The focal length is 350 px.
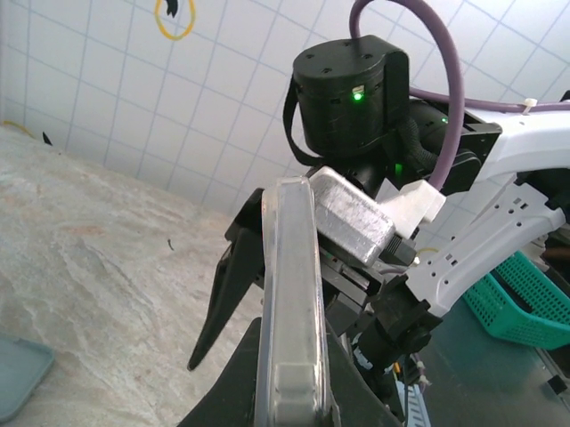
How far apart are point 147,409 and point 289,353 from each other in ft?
1.214

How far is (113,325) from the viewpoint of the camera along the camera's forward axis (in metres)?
0.413

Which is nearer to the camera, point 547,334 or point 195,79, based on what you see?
point 195,79

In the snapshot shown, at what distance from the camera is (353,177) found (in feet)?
0.803

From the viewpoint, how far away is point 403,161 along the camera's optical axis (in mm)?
251

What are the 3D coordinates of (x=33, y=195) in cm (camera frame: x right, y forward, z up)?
(-37.8, 52.1, 3.0)

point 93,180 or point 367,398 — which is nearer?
point 367,398

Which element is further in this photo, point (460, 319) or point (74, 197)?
point (460, 319)

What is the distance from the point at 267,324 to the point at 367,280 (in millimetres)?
160

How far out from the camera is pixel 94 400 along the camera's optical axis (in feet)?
1.122

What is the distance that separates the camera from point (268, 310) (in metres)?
0.070

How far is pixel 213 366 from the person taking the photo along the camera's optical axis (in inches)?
16.80

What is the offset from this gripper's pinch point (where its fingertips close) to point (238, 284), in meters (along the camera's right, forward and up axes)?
(-0.027, 0.098, -0.005)

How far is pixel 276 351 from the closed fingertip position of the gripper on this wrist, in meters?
0.034

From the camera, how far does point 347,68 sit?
205 millimetres

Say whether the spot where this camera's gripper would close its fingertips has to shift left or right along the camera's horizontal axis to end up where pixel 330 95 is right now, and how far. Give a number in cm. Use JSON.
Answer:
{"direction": "right", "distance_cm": 2.6}

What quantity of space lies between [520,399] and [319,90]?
720mm

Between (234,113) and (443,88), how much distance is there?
39.8 cm

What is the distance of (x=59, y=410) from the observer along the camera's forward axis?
0.323 meters

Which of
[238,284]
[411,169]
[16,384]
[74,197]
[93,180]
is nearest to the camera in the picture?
[238,284]

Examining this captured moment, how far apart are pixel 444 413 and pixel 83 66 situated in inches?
33.33

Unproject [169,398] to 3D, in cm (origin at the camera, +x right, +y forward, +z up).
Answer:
(-12.4, 37.4, -19.9)

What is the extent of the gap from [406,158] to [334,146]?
58 mm

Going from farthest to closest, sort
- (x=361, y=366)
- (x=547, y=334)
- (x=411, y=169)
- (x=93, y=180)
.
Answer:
1. (x=547, y=334)
2. (x=93, y=180)
3. (x=361, y=366)
4. (x=411, y=169)

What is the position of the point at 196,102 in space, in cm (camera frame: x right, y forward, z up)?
(-16.7, 66.4, 21.5)

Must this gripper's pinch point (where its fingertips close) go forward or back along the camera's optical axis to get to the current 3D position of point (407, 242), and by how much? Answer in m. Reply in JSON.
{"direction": "forward", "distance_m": 0.062}

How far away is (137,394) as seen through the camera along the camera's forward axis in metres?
0.363
